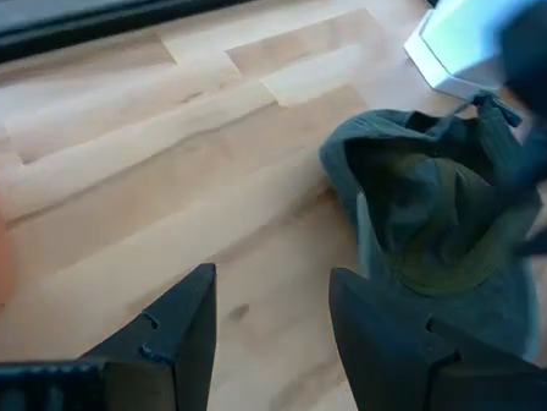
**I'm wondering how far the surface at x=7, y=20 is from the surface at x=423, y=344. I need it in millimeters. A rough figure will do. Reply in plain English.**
A straight line from the surface at x=423, y=344 to the surface at x=7, y=20 would be 444 mm long.

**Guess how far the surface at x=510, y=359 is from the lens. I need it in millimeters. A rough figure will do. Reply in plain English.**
The distance between the camera and the surface at x=510, y=359 comes out to 65 mm.

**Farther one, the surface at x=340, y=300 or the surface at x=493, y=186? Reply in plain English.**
Of the surface at x=340, y=300 and the surface at x=493, y=186, the one sitting further away is the surface at x=493, y=186.

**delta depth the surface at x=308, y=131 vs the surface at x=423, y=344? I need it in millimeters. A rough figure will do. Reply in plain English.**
The offset in depth of the surface at x=308, y=131 relative to the surface at x=423, y=344 is 369 mm.

